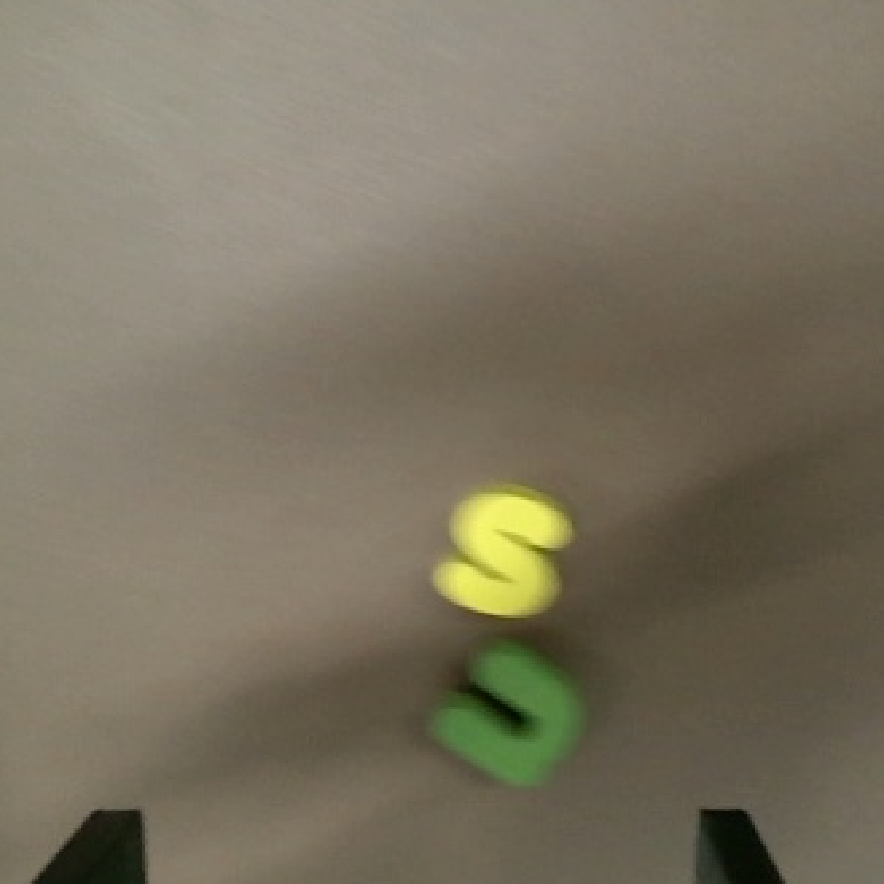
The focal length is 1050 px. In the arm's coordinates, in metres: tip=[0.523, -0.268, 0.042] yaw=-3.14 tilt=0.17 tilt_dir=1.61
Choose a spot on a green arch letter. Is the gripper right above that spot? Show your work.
Green arch letter: at (511, 713)
Going straight down, the gripper lands at: (433, 691)
Error right in the image ≈ 0.016 m
Error up in the image ≈ -0.005 m
Image right, in the arm's axes = (cos(yaw), sin(yaw)) = (cos(-3.14), sin(-3.14)) = (-1.000, -0.002)
Image up, in the arm's axes = (-sin(yaw), cos(yaw)) = (0.002, -1.000)
Move = error right × image right + error up × image up = 0.016 × (-1.000, -0.002) + (-0.005) × (0.002, -1.000) = (-0.016, 0.005) m
Target = tip + move = (0.523, -0.268) + (-0.016, 0.005) = (0.507, -0.263) m
Length of the move = √((-0.016)² + 0.005²) = 0.017 m
Lined up (within 0.02 m)? 0.017 < 0.02, so yes
